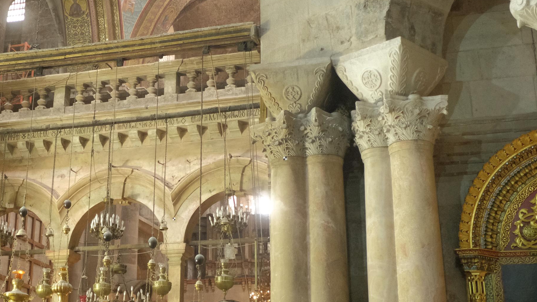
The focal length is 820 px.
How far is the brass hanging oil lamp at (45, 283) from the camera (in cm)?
925.0
